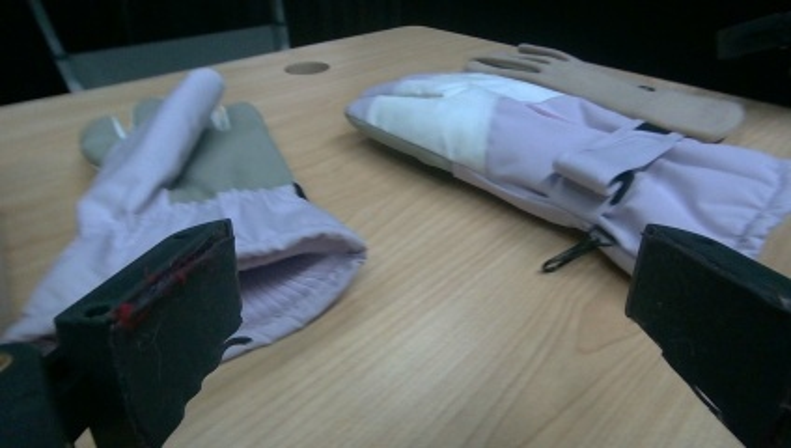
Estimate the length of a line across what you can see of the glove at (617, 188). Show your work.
Physical span ≈ 23.1 cm
Opposite edges: (347, 107), (765, 233)
Apparent span = √((765 − 347)² + (233 − 107)²) = 437 px
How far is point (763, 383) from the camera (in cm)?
6.2
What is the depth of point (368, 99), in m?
0.28
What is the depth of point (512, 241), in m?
0.21
